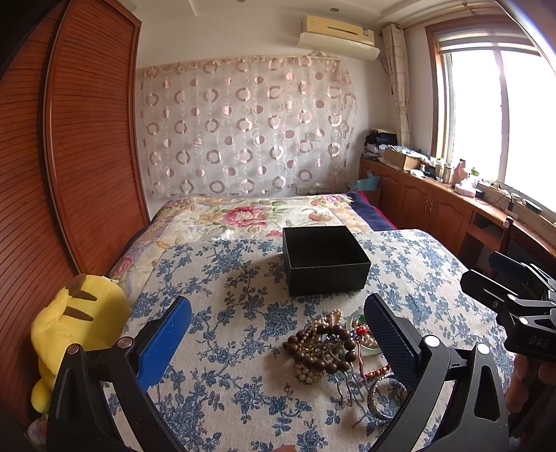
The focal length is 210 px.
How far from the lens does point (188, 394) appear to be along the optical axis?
0.588 ft

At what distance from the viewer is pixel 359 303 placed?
0.308 metres

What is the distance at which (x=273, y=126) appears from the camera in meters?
1.942

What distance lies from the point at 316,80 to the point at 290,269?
7.292 feet

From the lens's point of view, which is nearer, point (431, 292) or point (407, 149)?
point (431, 292)

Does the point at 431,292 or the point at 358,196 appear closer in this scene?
the point at 431,292

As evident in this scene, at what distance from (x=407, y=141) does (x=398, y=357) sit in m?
2.400

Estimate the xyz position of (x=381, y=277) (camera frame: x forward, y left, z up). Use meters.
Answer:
(0.358, -0.192, -0.075)

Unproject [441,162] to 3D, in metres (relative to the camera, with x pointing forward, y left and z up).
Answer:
(1.421, -1.478, 0.668)

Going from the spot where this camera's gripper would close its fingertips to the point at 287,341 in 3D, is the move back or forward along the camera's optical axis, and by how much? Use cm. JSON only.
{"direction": "forward", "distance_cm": 11.6}

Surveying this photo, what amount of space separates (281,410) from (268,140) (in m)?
2.172

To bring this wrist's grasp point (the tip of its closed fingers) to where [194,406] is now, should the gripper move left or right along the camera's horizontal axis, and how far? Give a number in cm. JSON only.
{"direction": "left", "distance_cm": 9.2}

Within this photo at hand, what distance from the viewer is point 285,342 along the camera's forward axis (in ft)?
0.799

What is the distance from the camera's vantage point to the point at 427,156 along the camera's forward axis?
156.4 centimetres

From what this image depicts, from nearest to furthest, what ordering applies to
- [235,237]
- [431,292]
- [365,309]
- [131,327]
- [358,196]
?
[365,309] < [131,327] < [431,292] < [235,237] < [358,196]

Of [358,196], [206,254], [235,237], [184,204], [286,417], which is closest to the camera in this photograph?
[286,417]

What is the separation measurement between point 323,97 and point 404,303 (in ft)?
7.206

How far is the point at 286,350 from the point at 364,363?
10.0cm

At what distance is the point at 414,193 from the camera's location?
57.76 inches

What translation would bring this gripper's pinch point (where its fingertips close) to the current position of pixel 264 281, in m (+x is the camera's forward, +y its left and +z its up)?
(0.230, 0.022, -0.041)

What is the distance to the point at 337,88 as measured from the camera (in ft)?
5.897

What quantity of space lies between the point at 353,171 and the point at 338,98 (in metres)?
0.862

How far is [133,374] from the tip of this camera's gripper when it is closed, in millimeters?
96

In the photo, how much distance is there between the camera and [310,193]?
230.3 cm

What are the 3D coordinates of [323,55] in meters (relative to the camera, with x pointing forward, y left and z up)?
(1.614, -0.480, 1.905)

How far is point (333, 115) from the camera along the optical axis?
193.2 cm

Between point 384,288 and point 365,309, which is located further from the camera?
point 384,288
